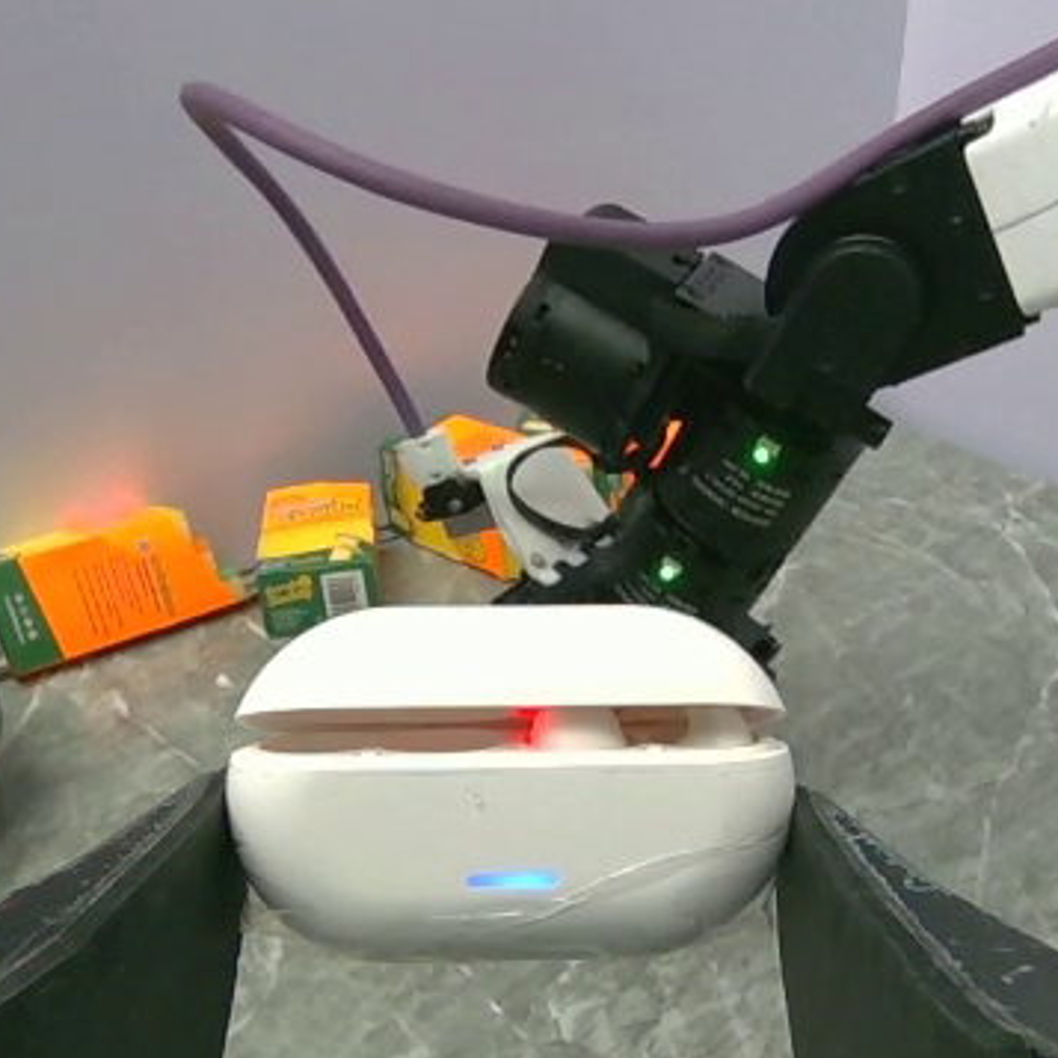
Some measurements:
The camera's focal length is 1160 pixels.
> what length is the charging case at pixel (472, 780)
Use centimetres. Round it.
6
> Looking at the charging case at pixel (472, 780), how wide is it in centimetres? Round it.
4
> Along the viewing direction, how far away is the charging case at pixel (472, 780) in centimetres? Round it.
13
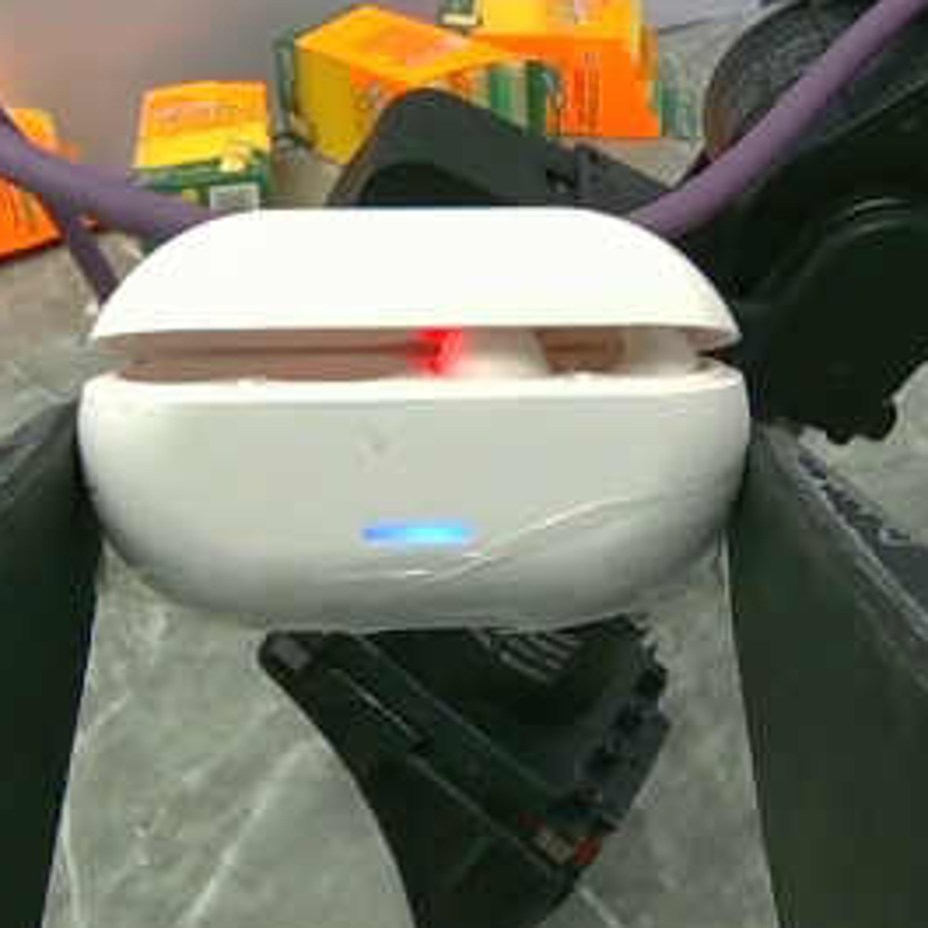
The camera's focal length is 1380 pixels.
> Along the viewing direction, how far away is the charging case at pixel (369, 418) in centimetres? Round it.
13
